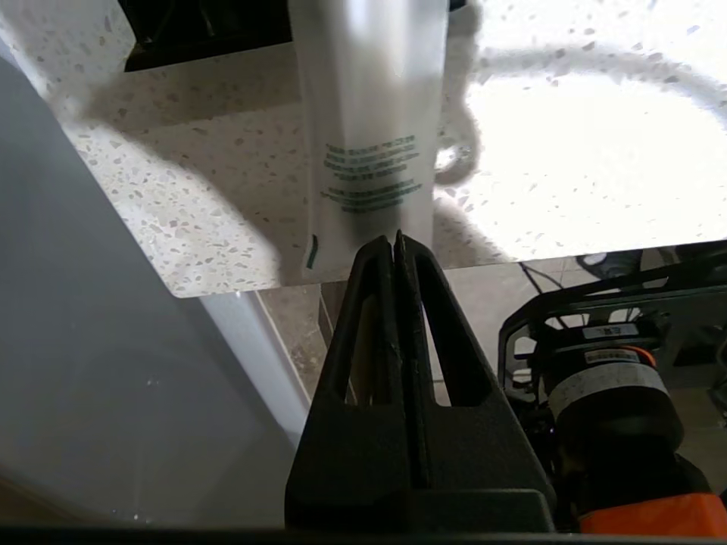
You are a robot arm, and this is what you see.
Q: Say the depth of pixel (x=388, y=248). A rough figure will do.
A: Approx. 12 cm.
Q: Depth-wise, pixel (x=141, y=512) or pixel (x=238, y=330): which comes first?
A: Pixel (x=238, y=330).
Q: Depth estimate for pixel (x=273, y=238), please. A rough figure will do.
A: Approx. 23 cm.
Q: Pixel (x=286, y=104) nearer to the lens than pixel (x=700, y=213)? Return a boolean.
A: True
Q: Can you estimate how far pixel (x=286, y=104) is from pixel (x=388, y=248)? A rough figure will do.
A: Approx. 9 cm.
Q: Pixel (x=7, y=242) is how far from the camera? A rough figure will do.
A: Approx. 95 cm.
